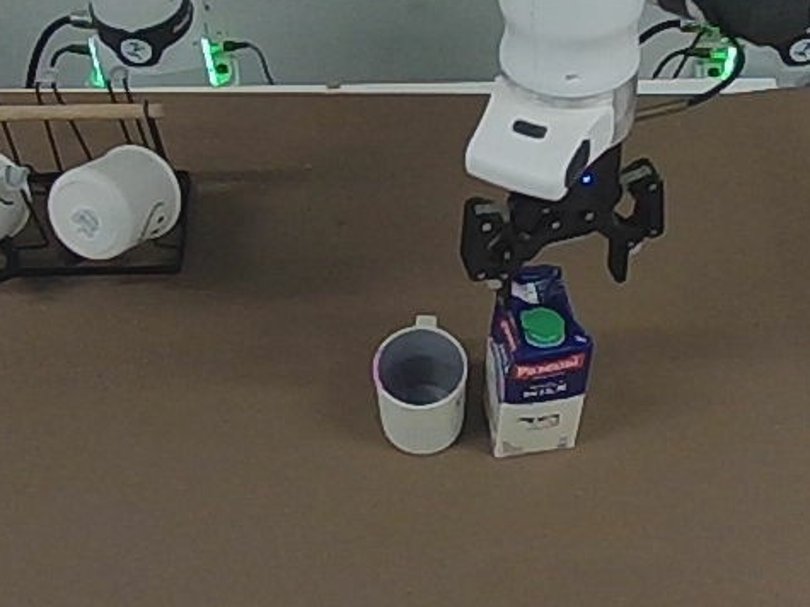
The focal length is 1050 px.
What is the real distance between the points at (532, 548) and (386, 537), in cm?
12.9
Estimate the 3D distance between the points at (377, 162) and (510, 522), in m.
0.455
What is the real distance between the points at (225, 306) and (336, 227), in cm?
14.9
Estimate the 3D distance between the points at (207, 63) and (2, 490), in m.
0.633
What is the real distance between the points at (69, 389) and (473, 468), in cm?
39.5
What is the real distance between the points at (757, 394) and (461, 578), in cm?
34.1
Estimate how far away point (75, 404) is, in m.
0.993
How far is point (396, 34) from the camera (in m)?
1.967
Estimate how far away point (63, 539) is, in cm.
91.1
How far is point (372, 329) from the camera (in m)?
1.047
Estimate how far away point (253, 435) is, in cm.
97.7
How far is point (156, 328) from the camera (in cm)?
104.5
